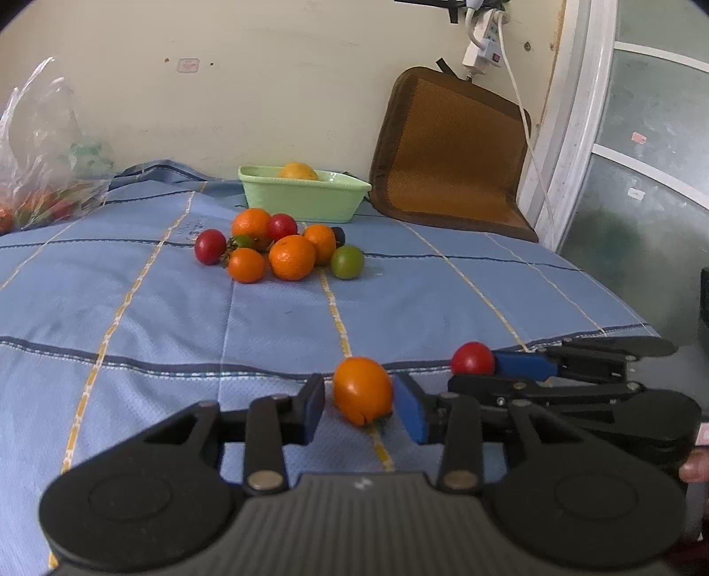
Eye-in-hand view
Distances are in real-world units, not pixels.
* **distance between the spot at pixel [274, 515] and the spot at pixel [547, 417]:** 8 cm.
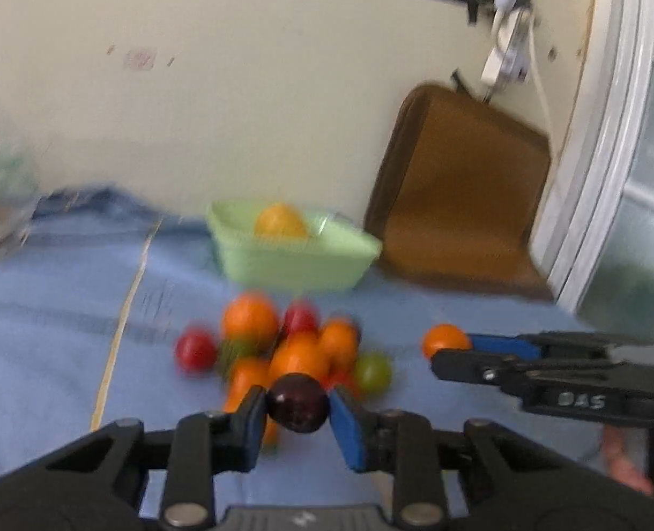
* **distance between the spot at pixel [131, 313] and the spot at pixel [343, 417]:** 23 cm.
